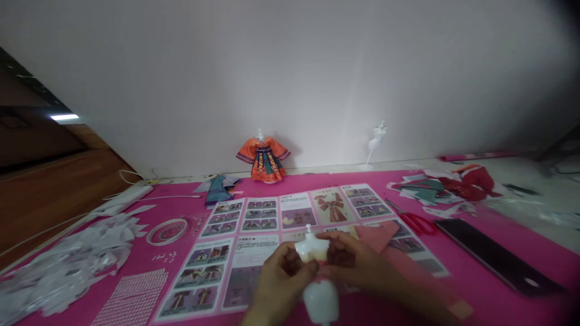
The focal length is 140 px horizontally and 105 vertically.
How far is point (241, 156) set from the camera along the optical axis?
0.49 m

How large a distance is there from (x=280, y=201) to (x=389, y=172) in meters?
0.49

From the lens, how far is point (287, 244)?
0.779ft

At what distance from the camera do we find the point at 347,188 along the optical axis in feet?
1.53

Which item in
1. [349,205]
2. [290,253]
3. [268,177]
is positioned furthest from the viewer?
[268,177]

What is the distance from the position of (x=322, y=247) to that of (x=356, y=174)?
451mm

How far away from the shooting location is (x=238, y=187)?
0.54 m

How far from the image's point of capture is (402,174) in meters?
0.58

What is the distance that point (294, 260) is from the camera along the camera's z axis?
0.24 meters

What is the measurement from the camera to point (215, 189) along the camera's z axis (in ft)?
1.65

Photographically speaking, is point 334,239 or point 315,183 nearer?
point 334,239

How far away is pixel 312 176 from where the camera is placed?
603 millimetres

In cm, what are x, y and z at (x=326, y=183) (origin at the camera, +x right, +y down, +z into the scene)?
(12.1, 9.5, 54.5)

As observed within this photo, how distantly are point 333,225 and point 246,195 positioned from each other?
0.30 metres

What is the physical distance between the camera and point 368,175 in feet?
1.95

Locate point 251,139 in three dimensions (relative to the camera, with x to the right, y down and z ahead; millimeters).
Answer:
(-142, -110, 464)

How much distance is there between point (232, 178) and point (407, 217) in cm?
60.9

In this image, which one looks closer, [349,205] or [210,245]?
[210,245]

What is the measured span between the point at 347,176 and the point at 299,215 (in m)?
0.30

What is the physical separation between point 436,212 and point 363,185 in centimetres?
20.4

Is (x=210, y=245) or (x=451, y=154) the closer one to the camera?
(x=210, y=245)

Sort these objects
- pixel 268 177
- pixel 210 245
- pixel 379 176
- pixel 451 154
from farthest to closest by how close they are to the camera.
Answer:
pixel 451 154 → pixel 379 176 → pixel 268 177 → pixel 210 245

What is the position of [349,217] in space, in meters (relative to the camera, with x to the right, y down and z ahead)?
(0.148, 0.189, 0.382)
